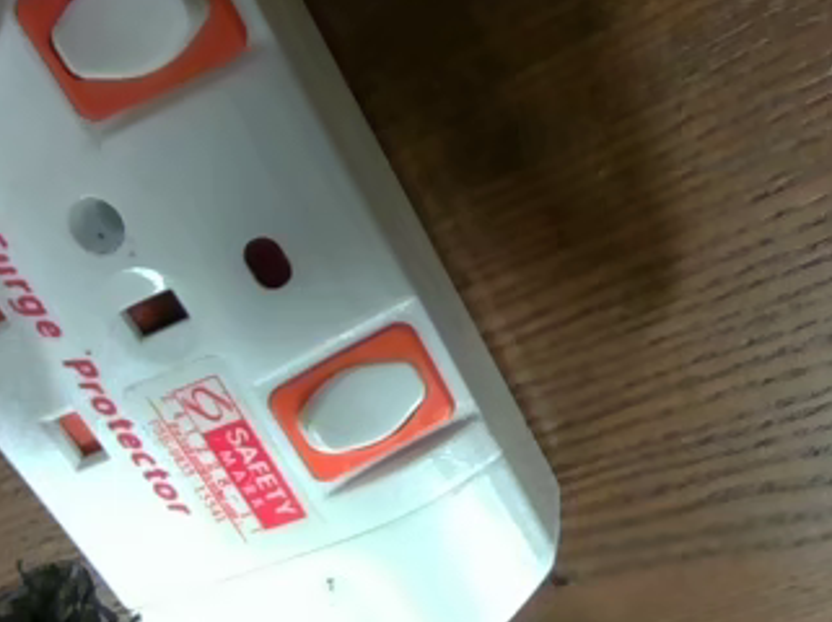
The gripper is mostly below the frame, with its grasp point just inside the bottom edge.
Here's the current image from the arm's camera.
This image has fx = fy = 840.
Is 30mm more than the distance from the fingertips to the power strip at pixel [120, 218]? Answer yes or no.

No.

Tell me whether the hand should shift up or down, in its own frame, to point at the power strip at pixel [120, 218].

Up.

